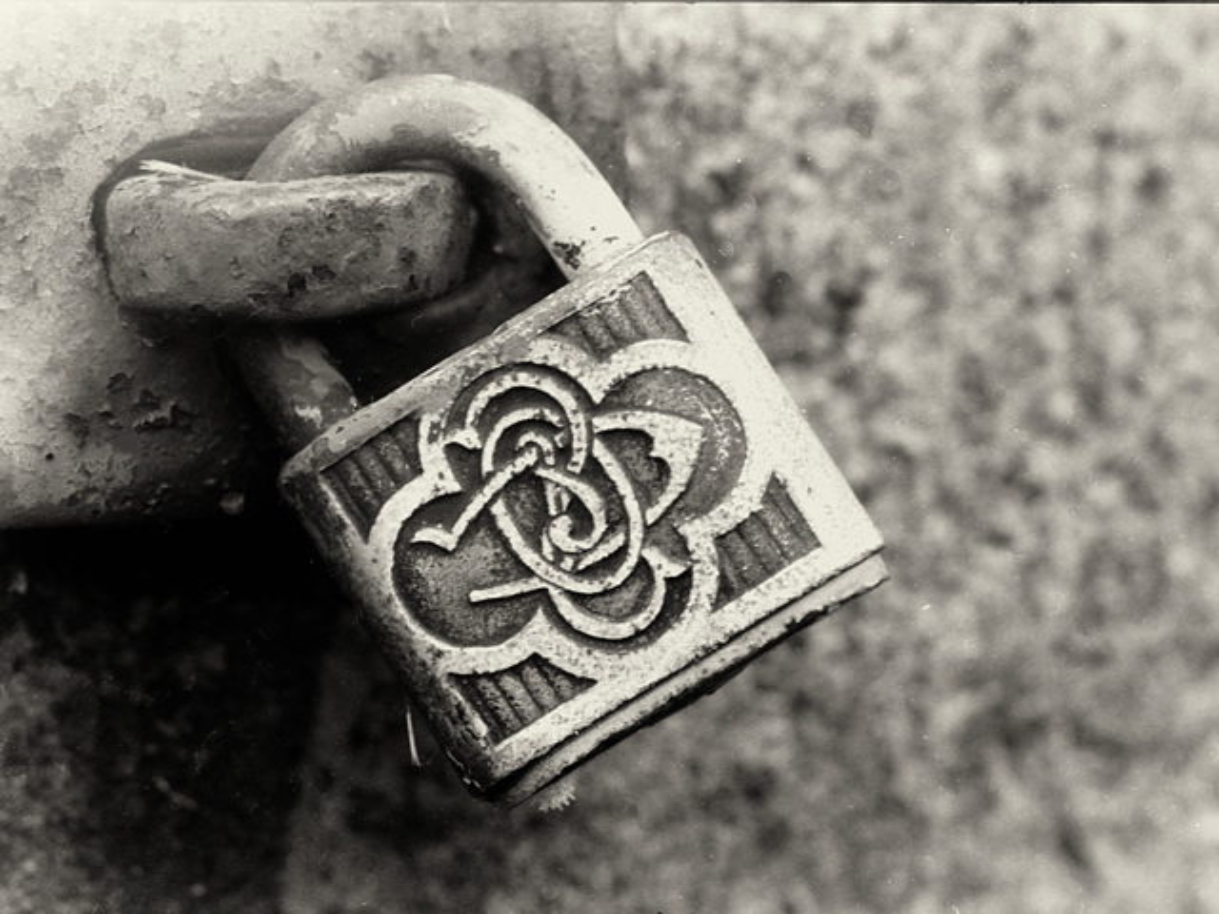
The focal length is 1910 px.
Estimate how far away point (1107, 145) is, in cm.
19.5
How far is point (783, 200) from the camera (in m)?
0.196
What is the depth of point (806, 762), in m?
0.203
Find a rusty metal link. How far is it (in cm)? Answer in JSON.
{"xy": [277, 238], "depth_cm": 15.8}
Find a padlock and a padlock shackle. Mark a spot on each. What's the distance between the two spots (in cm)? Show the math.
Padlock: pixel (562, 465), depth ≈ 16.8 cm
Padlock shackle: pixel (467, 143), depth ≈ 16.6 cm
Gap across the image ≈ 2.9 cm
Depth gap = 16.8 - 16.6 = 0.2 cm
Straight-line distance = √(gap across the image² + depth gap²) = √(2.9² + 0.2²) = 2.9 cm
